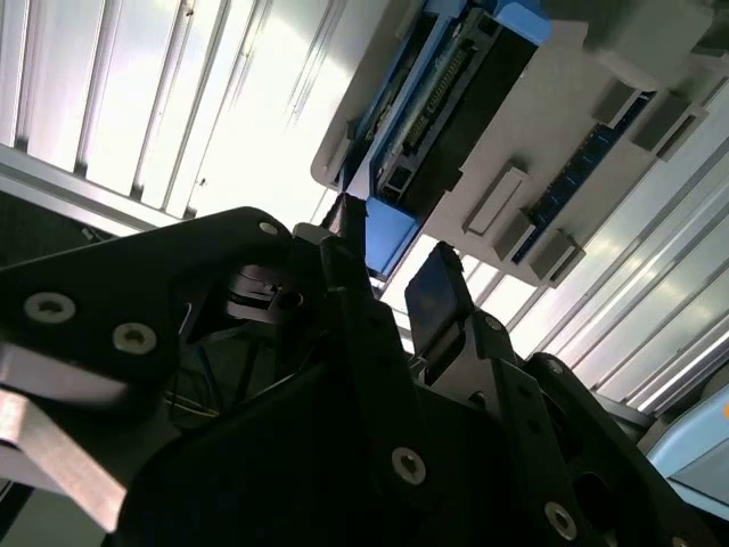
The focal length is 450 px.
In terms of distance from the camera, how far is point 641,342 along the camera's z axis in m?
0.41

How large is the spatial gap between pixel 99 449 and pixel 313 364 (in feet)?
0.14

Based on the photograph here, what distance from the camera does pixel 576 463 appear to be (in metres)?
0.10

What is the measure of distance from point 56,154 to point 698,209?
1.546 ft

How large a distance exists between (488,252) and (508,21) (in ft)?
0.75

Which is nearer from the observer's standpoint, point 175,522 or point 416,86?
point 175,522

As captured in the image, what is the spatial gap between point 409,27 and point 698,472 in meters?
0.49

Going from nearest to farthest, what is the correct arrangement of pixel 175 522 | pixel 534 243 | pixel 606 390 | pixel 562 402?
pixel 175 522, pixel 562 402, pixel 534 243, pixel 606 390

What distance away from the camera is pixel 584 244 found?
350 mm

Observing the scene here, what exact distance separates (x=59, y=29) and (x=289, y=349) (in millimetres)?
289

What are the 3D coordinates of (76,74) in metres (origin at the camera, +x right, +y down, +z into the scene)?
(-0.184, -0.126, 0.286)

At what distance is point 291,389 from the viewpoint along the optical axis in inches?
3.13

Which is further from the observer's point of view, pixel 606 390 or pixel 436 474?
pixel 606 390

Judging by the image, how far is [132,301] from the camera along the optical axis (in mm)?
75

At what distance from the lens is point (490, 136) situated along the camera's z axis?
0.30 metres

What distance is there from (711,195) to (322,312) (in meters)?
0.36

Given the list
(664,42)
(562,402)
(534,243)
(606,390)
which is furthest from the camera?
(606,390)

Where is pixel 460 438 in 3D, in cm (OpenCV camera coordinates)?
(1.8, 3.1, 8.4)

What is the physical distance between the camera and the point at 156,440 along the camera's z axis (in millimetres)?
67

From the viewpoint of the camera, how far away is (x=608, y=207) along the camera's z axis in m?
0.33

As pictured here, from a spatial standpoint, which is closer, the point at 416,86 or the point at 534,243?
the point at 416,86

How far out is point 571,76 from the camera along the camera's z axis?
281 millimetres

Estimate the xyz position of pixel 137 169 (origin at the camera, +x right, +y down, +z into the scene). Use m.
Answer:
(-0.161, -0.072, 0.321)
